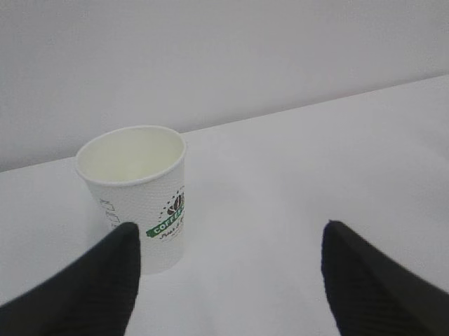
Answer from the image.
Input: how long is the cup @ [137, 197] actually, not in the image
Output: around 11.9 cm
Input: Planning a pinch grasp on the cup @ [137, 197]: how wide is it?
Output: Something like 7.1 cm.
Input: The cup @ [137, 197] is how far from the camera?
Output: The cup @ [137, 197] sits about 25.4 cm away.
